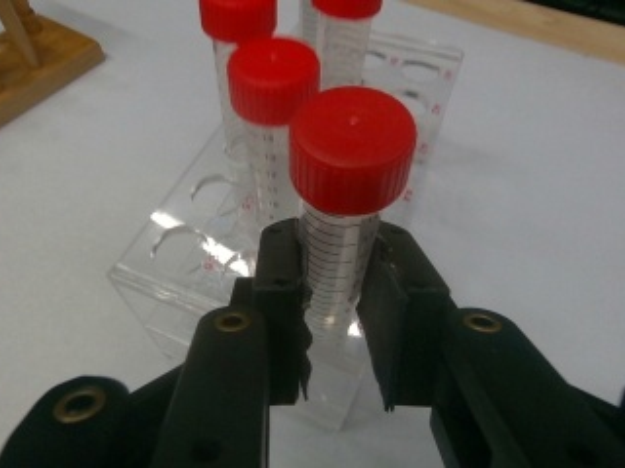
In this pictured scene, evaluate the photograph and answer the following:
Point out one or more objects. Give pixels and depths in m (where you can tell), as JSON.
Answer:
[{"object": "red-capped tube", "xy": [336, 242], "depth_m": 0.073}, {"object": "clear rack", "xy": [200, 264]}]

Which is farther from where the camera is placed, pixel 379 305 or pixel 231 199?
pixel 231 199

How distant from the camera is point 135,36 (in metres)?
0.319

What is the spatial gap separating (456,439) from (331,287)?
0.114 feet

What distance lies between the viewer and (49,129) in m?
0.258

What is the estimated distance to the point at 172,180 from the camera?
0.779 feet

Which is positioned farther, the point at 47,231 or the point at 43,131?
the point at 43,131

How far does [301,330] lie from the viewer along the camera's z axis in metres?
0.077

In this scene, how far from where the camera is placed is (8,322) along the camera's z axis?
0.607 feet

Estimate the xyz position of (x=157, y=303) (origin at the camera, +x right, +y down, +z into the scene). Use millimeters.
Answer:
(-47, 21, 126)

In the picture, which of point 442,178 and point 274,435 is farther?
point 442,178

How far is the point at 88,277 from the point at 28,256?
0.119ft

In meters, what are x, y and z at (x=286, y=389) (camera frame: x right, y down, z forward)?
(-0.005, 0.029, 0.079)

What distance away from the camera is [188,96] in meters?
0.280

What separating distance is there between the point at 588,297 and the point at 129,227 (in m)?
0.229

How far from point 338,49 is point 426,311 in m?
0.075

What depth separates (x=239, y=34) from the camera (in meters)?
0.109

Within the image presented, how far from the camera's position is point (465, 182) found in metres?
0.246
